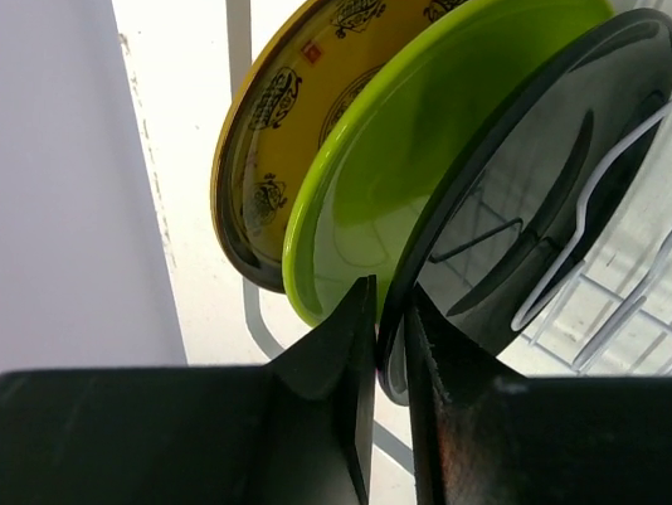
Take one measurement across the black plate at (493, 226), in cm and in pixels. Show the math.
True span ~ 12.9 cm
Edge pixels: (392, 398), (636, 10)
Span in the image = sqrt((636 - 392)**2 + (398 - 10)**2) = 458 px
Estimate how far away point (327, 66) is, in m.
0.161
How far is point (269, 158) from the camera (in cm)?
16.9
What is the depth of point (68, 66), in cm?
43.4
